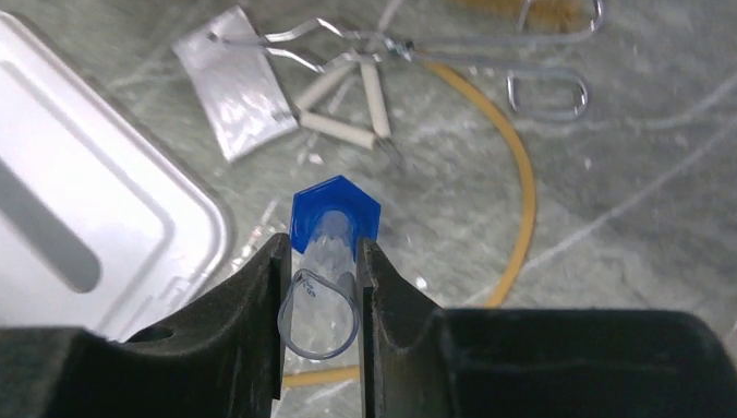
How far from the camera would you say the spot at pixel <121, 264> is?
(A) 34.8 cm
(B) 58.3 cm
A

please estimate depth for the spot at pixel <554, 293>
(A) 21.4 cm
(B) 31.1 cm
B

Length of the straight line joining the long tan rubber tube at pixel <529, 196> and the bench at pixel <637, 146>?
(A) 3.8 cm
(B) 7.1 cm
B

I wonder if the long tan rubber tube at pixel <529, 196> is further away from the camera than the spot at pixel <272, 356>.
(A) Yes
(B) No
A

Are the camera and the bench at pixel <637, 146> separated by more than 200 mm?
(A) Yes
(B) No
A

